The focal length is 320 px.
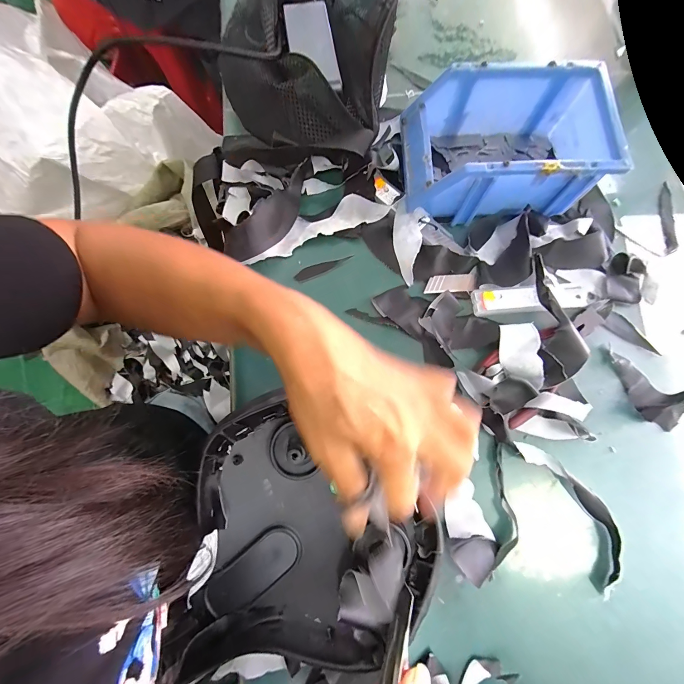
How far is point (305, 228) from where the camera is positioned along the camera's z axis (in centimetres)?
33.4

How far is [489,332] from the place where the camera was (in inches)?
12.13

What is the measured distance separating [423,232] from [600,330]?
0.637ft

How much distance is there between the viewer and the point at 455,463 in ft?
0.591

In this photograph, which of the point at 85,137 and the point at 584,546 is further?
the point at 85,137

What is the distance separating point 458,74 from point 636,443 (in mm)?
377

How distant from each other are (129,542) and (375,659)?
0.171m

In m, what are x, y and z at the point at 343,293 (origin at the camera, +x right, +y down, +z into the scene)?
(0.001, -0.049, 0.320)

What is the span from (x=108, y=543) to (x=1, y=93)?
41.79 inches

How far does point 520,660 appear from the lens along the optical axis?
25.0 centimetres

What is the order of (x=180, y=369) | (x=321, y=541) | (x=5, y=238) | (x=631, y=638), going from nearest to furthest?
(x=5, y=238)
(x=321, y=541)
(x=631, y=638)
(x=180, y=369)

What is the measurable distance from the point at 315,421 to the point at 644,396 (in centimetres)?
31.8

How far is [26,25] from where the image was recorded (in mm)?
843

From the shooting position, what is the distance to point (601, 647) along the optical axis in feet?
0.842

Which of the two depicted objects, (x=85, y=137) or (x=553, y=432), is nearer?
(x=553, y=432)

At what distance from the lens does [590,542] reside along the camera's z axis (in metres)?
0.274

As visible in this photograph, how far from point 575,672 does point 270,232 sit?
0.457m

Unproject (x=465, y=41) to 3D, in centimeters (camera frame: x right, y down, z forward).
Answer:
(15.8, -38.4, 40.7)

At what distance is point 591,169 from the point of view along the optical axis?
0.267 m

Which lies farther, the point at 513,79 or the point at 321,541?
the point at 513,79

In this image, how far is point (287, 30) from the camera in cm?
34.1

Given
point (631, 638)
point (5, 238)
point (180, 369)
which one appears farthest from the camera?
point (180, 369)

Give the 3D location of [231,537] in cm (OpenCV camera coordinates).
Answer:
(-8.1, 14.3, 23.2)
